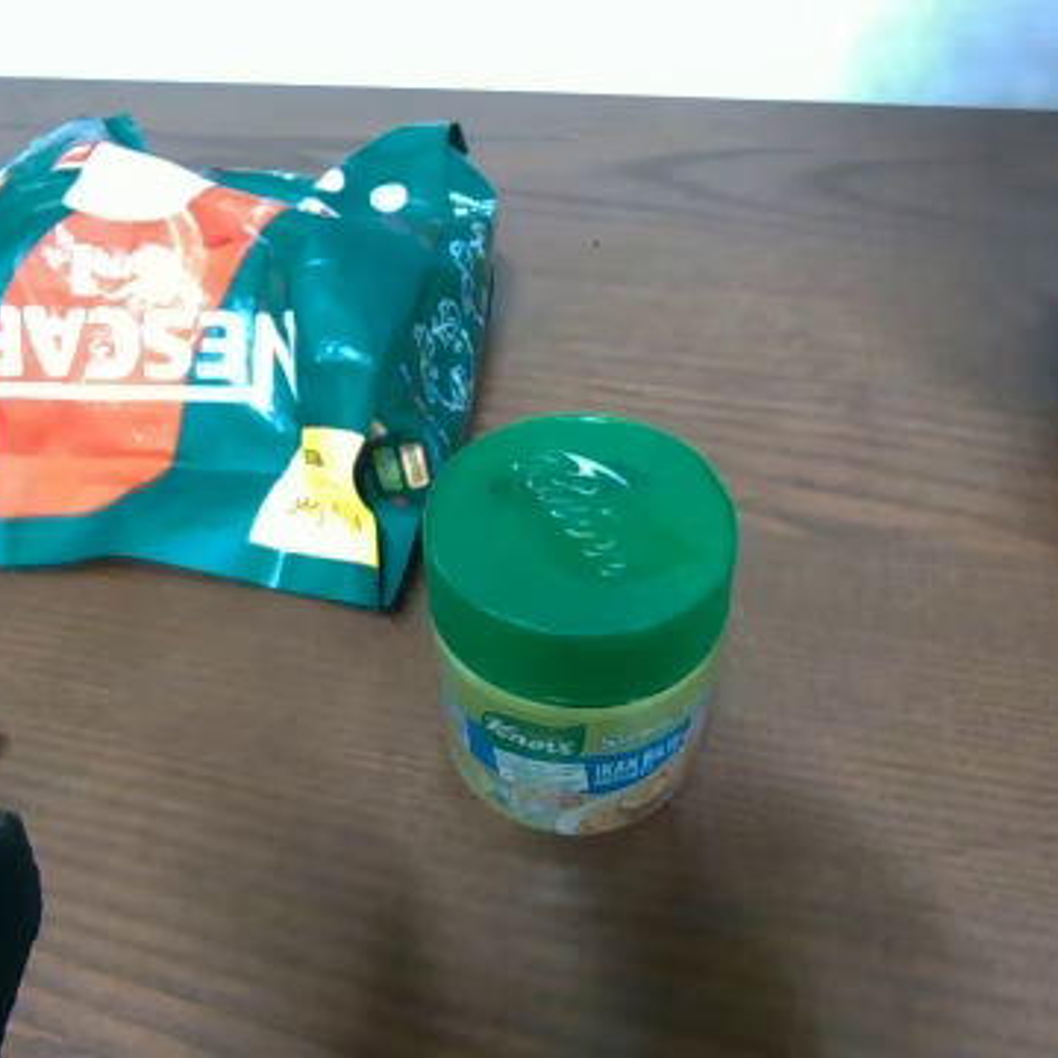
est. length of the green-lidded jar @ (580,624) ... 10 cm.
the green-lidded jar @ (580,624) observed depth ... 18 cm.
depth to the green Nescafe bag @ (177,339) ... 29 cm.
the green-lidded jar @ (580,624) grasp width ... 6 cm.
